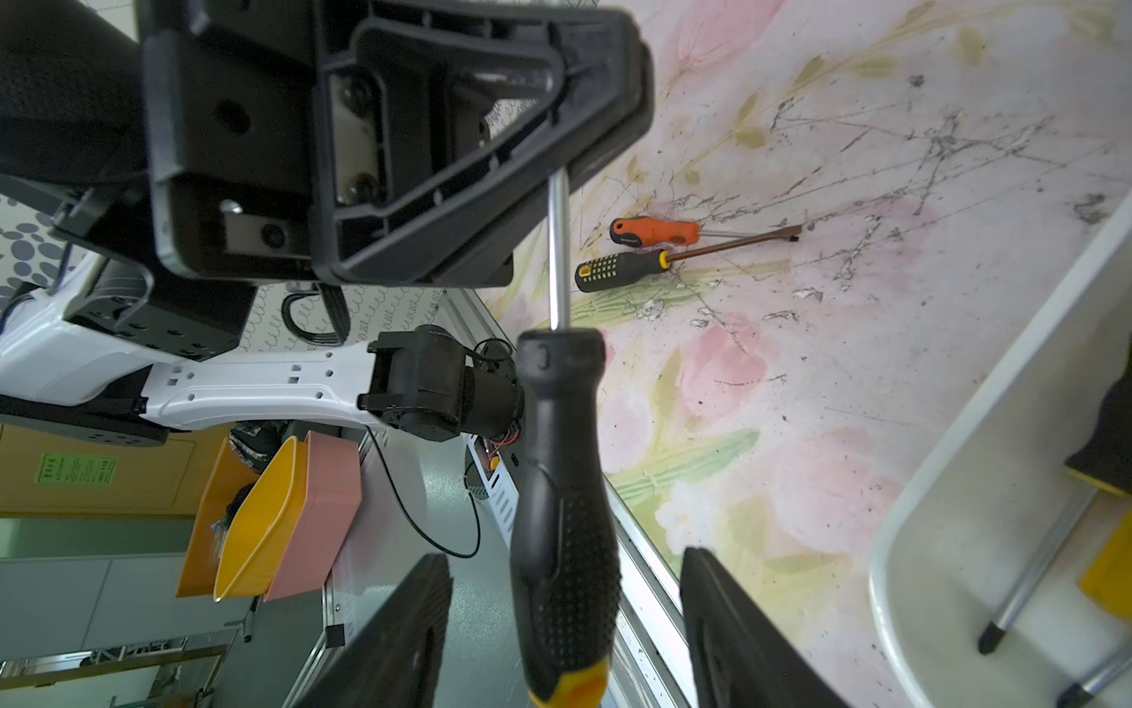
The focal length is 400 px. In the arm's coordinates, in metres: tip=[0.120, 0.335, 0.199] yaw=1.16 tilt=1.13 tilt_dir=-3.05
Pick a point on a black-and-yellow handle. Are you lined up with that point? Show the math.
Black-and-yellow handle: at (611, 271)
Going straight down, the gripper lands at: (562, 572)
Offset right in the picture: about -0.100 m (measured in the arm's xy plane; from this camera angle, the point appears right of the landing spot)
Offset up in the picture: about 0.213 m
Picture right, in the arm's axes = (cos(yaw), sin(yaw)) = (cos(1.16), sin(1.16)) = (0.399, 0.917)
Picture up, in the arm's axes = (-sin(yaw), cos(yaw)) = (-0.917, 0.399)
Move = offset right * picture right + offset up * picture up = -0.100 * (0.399, 0.917) + 0.213 * (-0.917, 0.399) = (-0.235, -0.007) m
Goal = tip + move = (0.120, 0.335) + (-0.235, -0.007) = (-0.115, 0.328) m
Distance to move = sqrt((-0.235)^2 + (-0.007)^2) = 0.235 m
Lined up (within 0.02 m)? 0.235 >= 0.02, so no
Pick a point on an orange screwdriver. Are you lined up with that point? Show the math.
Orange screwdriver: at (642, 232)
Going straight down, the gripper lands at: (562, 572)
Offset right in the picture: about -0.066 m (measured in the arm's xy plane; from this camera angle, the point appears right of the landing spot)
Offset up in the picture: about 0.235 m
Picture right, in the arm's axes = (cos(yaw), sin(yaw)) = (cos(1.16), sin(1.16)) = (0.399, 0.917)
Picture up, in the arm's axes = (-sin(yaw), cos(yaw)) = (-0.917, 0.399)
Move = offset right * picture right + offset up * picture up = -0.066 * (0.399, 0.917) + 0.235 * (-0.917, 0.399) = (-0.242, 0.033) m
Goal = tip + move = (0.120, 0.335) + (-0.242, 0.033) = (-0.122, 0.368) m
Distance to move = sqrt((-0.242)^2 + 0.033^2) = 0.244 m
Lined up (within 0.02 m)? 0.244 >= 0.02, so no
